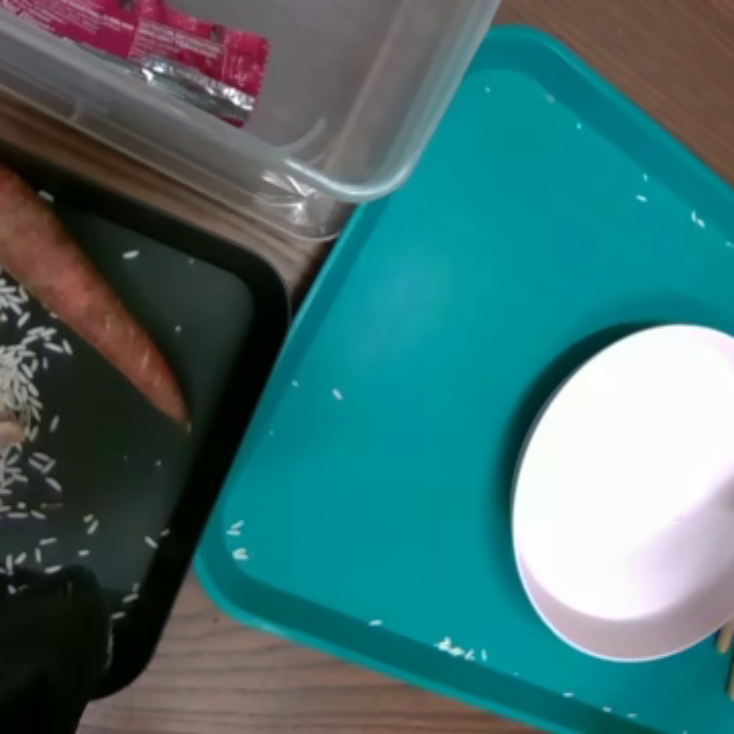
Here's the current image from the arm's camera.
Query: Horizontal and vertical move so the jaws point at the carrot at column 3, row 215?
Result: 15.0 cm to the left / 1.9 cm up
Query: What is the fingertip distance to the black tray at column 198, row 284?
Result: 21.9 cm
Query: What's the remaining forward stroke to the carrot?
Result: 16.2 cm
